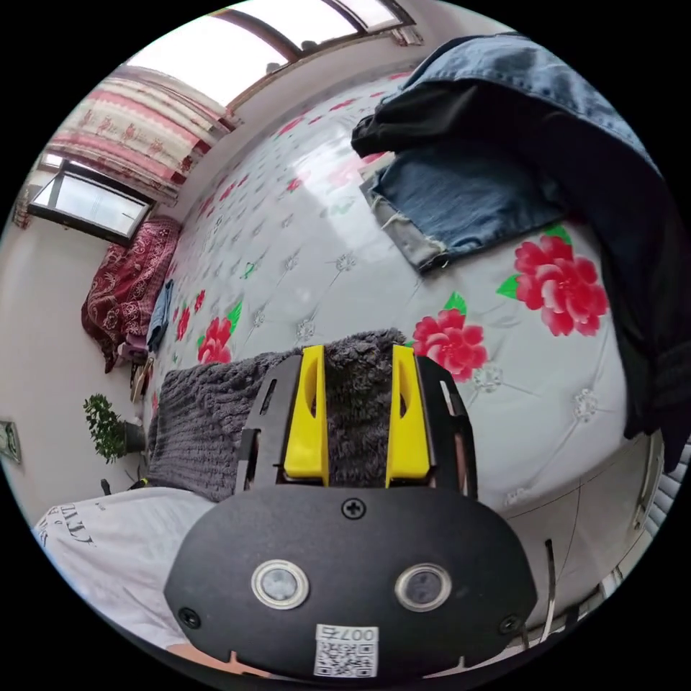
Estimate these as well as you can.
Measured in 3D, the distance from the point at (305, 443) to the point at (439, 302) is 209 mm.
From the look of it, the point at (473, 409) is 178 mm from the camera.
Comparing the point at (466, 250) with the point at (305, 443), the object at greater depth is the point at (466, 250).
From the look of it, the point at (363, 292) is 262 mm from the camera.
